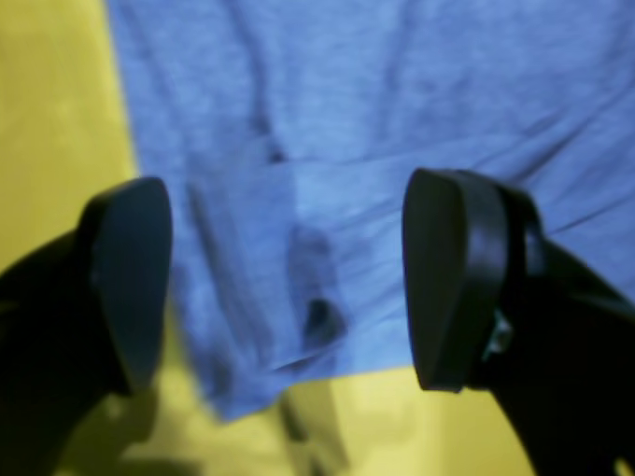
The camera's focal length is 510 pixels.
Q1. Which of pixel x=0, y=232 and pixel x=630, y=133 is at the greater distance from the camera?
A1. pixel x=630, y=133

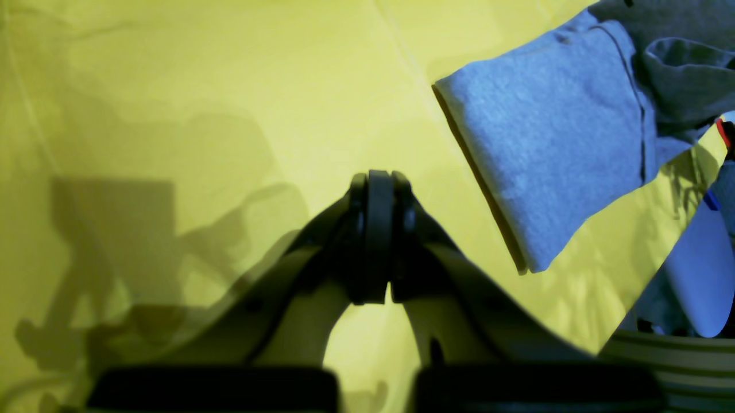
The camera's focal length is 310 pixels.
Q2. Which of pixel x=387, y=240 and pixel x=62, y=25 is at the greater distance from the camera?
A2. pixel x=62, y=25

